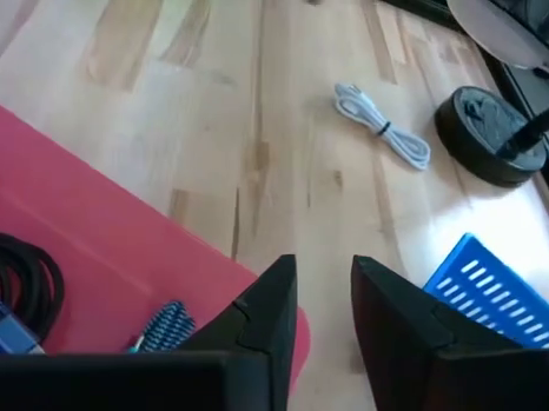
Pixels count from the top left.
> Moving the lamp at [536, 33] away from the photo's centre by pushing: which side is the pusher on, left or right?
left
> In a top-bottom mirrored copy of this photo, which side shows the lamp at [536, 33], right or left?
right
